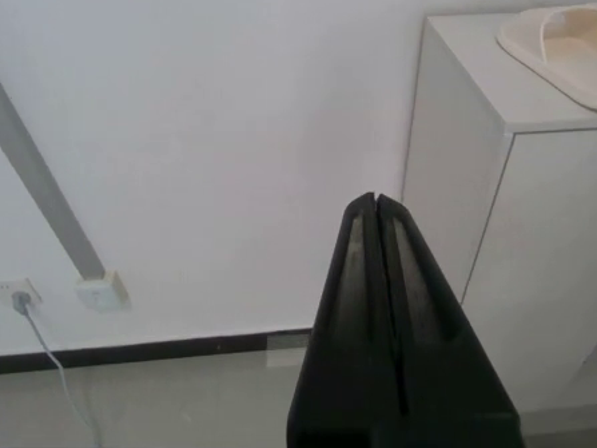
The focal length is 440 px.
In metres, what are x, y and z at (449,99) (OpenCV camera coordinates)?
(0.163, -0.134, 0.459)

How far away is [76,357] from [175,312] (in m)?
0.27

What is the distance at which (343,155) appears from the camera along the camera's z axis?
665 millimetres

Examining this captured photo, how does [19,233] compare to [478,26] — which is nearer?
[478,26]

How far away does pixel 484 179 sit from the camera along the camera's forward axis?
0.38 metres

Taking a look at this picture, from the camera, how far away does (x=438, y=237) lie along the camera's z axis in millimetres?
533

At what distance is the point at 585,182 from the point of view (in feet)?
1.19

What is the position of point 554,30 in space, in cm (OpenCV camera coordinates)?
(26.3, -19.9, 42.5)

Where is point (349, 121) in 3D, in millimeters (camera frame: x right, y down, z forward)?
(74, -147, 626)

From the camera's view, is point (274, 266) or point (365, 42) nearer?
point (365, 42)

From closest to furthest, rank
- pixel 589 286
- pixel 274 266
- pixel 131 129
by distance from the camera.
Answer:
1. pixel 589 286
2. pixel 131 129
3. pixel 274 266

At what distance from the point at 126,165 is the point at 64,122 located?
9.3cm

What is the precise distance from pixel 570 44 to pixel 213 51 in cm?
40.5

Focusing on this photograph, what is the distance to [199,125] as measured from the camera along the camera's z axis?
0.62 metres

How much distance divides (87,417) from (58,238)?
0.43 m

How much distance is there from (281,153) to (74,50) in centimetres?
28.5

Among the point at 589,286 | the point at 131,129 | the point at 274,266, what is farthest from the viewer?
the point at 274,266

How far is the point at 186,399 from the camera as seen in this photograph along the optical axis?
94.9 cm

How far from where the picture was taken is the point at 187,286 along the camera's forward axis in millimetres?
856

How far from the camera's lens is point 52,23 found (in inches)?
21.05

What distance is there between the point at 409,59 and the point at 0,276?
2.537 feet

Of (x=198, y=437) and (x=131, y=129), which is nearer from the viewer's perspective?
(x=131, y=129)

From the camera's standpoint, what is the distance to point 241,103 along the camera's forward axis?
606mm
